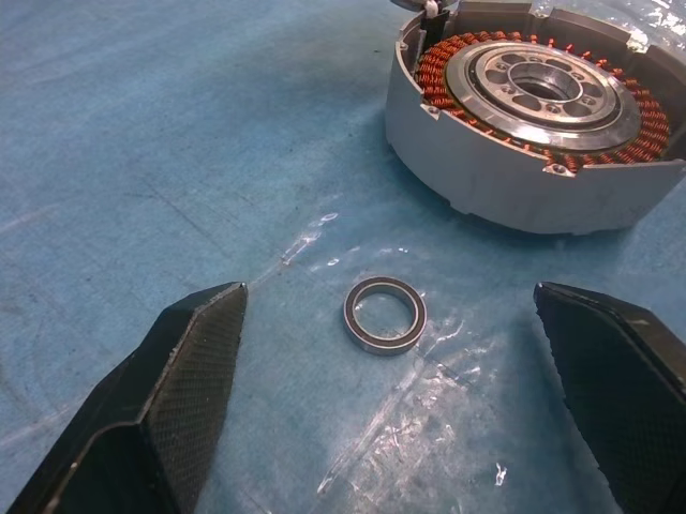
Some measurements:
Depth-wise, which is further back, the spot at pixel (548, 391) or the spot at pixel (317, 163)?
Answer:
the spot at pixel (317, 163)
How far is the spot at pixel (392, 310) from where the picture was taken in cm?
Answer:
approximately 11 cm
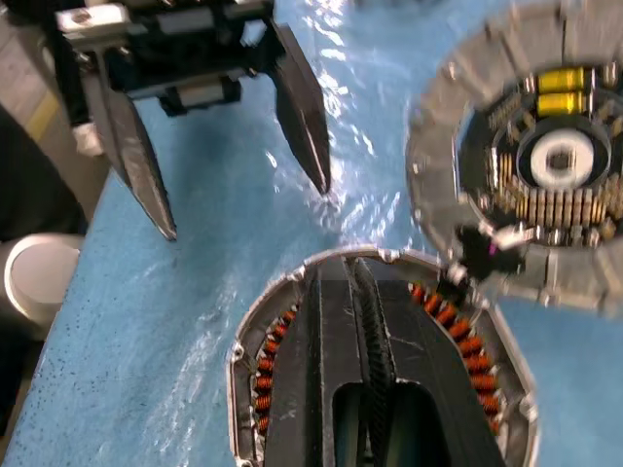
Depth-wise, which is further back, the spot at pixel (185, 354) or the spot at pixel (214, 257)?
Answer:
the spot at pixel (214, 257)
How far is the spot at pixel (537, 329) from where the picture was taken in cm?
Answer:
approximately 15 cm
